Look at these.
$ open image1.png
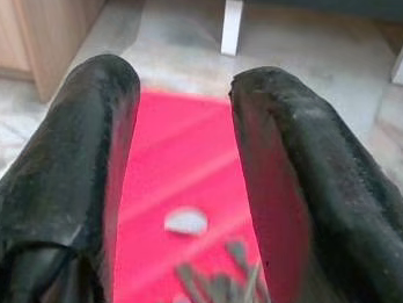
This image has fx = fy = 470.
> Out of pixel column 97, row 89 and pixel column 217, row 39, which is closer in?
pixel column 97, row 89
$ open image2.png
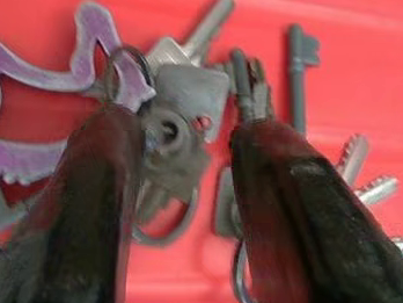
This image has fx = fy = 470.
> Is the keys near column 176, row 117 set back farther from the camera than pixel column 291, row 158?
yes
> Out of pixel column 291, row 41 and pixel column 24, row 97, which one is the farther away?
pixel column 291, row 41
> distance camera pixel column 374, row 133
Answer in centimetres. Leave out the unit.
17.4
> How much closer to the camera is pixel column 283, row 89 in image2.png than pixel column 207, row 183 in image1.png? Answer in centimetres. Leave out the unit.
19.7
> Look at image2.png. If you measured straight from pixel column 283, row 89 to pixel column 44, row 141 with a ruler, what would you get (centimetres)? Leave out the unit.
8.2
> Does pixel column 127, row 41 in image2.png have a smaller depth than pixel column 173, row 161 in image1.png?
yes
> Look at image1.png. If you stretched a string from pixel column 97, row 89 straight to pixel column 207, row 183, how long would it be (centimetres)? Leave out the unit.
28.7
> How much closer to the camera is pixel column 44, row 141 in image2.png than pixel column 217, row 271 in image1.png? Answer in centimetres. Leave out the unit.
18.7
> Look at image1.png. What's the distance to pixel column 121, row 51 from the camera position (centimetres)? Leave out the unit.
112.9
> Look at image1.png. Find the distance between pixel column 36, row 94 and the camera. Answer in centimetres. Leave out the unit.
101.2
